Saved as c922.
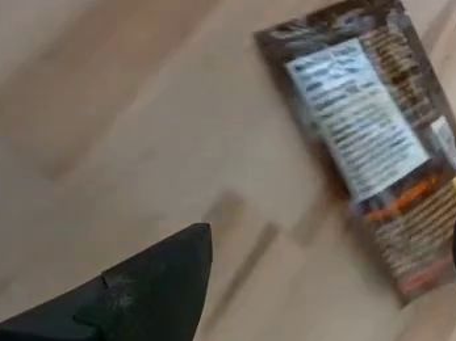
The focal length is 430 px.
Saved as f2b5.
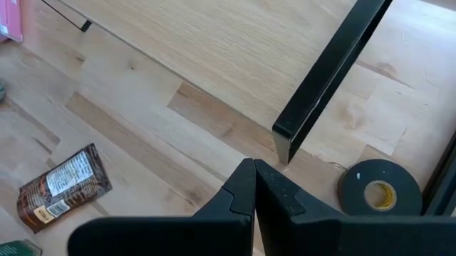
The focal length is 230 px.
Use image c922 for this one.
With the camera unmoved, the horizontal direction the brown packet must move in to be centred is left.
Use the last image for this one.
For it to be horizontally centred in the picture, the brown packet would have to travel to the right.
